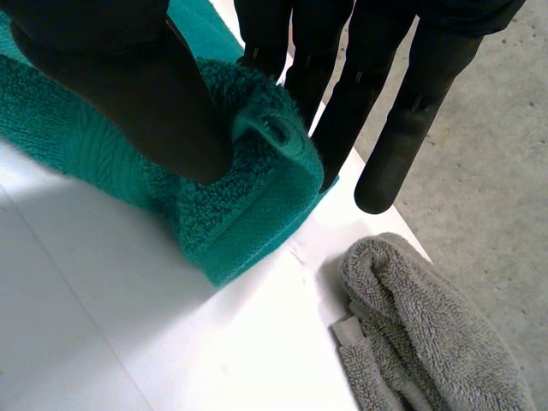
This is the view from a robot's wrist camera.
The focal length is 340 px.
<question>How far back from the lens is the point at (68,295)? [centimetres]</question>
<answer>The camera is 13.1 centimetres from the point at (68,295).</answer>
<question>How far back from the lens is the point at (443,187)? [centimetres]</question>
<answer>The camera is 56.6 centimetres from the point at (443,187).</answer>
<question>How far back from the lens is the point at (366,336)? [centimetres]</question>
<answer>The camera is 24.4 centimetres from the point at (366,336).</answer>
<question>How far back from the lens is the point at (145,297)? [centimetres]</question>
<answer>The camera is 15.5 centimetres from the point at (145,297).</answer>
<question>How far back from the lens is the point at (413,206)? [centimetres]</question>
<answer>The camera is 59.6 centimetres from the point at (413,206).</answer>
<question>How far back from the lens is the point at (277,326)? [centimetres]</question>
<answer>The camera is 20.9 centimetres from the point at (277,326).</answer>
